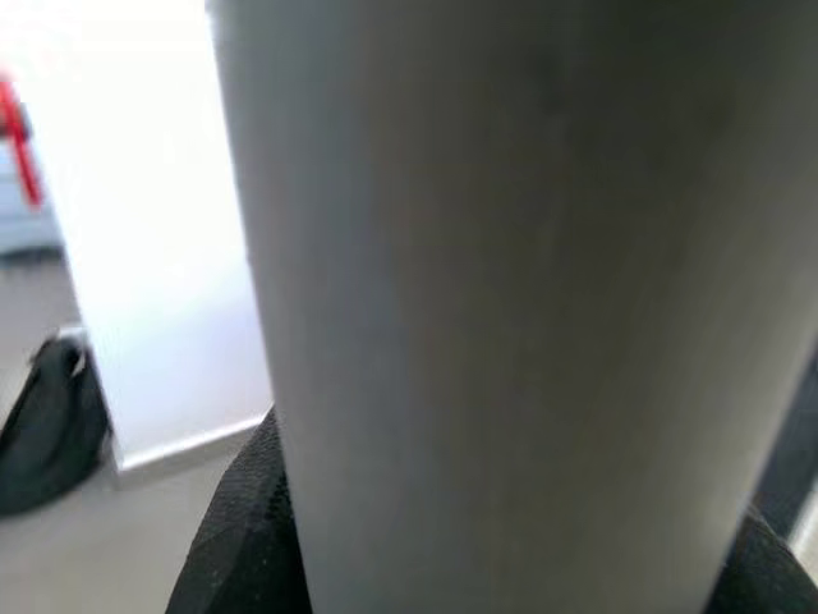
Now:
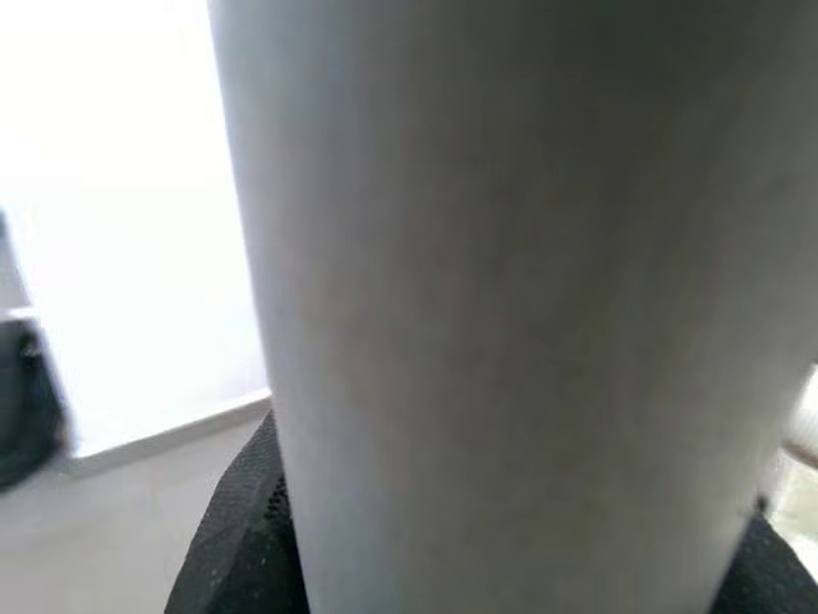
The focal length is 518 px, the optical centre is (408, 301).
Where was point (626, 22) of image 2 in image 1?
out of view
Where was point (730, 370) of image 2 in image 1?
out of view
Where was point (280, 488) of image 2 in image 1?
on the gripper
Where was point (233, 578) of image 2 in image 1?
on the gripper
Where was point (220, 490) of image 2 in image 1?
on the gripper
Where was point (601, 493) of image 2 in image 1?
out of view
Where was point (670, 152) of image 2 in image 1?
out of view
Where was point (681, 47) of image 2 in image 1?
out of view
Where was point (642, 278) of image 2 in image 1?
out of view
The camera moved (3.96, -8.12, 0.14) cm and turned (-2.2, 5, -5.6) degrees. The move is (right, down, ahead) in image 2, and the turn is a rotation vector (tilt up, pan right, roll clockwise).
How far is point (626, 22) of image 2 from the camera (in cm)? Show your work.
Match in image 1: out of view, so can't triangulate
Estimated depth ≈ 3.9 cm
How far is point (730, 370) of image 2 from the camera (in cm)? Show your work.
Match in image 1: out of view, so can't triangulate
Estimated depth ≈ 4.8 cm
